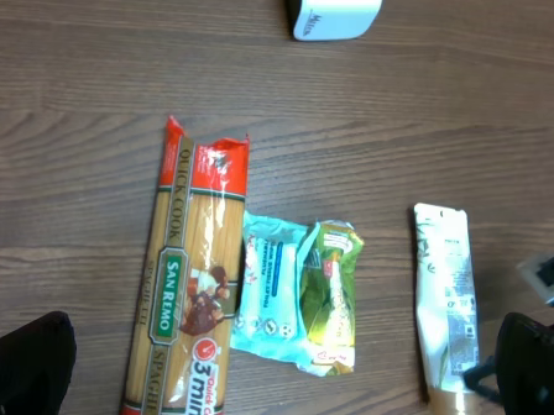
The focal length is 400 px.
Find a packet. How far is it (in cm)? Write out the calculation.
Pixel: (445, 284)
Endpoints: (416, 310), (476, 307)
Size in the image = sqrt((476 - 416)^2 + (310 - 307)^2) = 60 px
True size: about 6.3 cm
Depth = focal length * true size / size in the image = 400 * 6.3 / 60 = 42.0 cm
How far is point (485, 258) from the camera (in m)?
0.463
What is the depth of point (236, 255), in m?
0.361
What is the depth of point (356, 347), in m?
0.408
